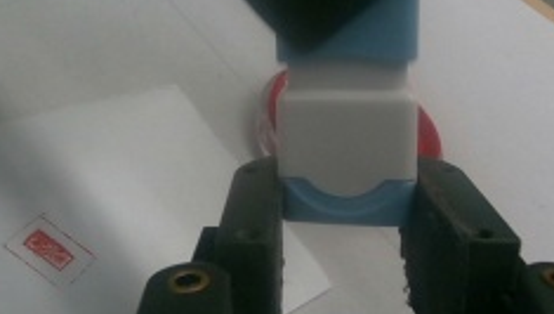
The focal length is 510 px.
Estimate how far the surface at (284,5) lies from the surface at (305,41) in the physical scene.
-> 0.7 centimeters
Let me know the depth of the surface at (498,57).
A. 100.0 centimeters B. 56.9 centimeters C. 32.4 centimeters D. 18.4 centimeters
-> C
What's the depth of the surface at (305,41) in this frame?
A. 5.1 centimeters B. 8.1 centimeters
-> B
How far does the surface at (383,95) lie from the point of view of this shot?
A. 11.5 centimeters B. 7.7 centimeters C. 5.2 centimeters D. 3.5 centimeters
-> B
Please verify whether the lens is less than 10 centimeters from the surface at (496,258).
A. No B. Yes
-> B
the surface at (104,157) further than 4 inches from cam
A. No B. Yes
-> B
